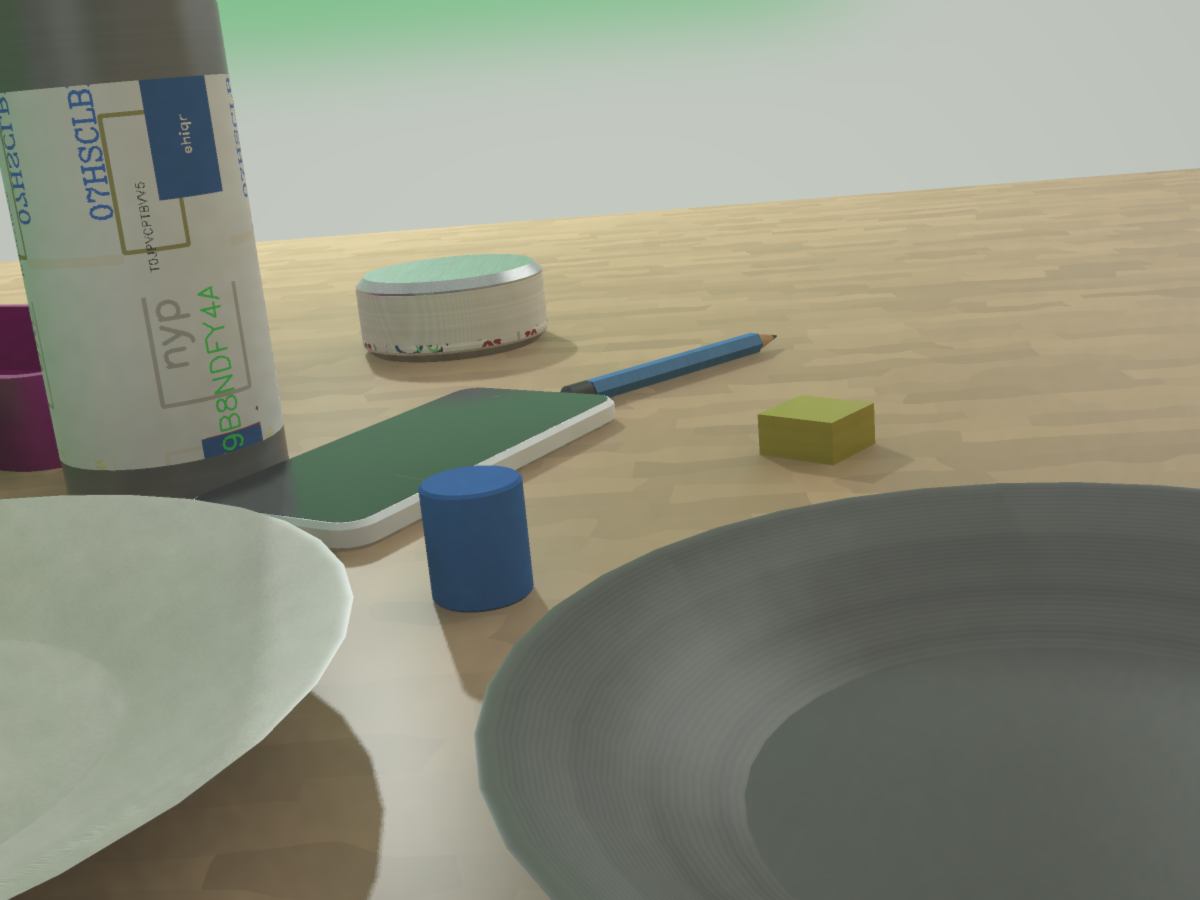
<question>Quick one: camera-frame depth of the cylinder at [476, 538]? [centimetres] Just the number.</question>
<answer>30.8</answer>
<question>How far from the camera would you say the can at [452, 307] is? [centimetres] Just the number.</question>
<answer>57.9</answer>
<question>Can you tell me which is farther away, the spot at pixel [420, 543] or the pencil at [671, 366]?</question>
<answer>pencil at [671, 366]</answer>
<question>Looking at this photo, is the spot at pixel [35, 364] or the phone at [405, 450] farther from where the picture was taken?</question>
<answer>spot at pixel [35, 364]</answer>
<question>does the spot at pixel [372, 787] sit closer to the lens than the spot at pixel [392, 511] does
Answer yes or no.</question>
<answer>Yes</answer>
